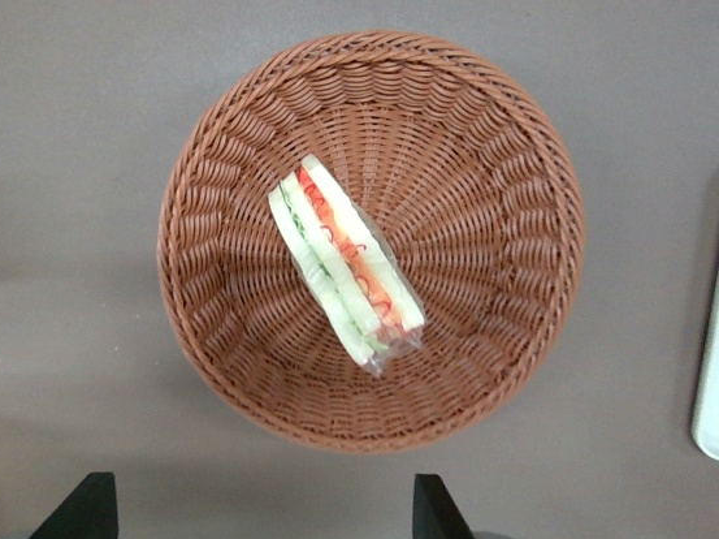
Operator: How wide is the basket at [225, 326] from the gripper's point of view?
Robot: ~28.7 centimetres
Operator: Where along the depth axis is the basket at [225, 326], counting from the camera?
Robot: ~39.6 centimetres
Operator: Work out how far the sandwich at [345, 266] is from the camera's viewpoint.
Robot: ~30.5 centimetres
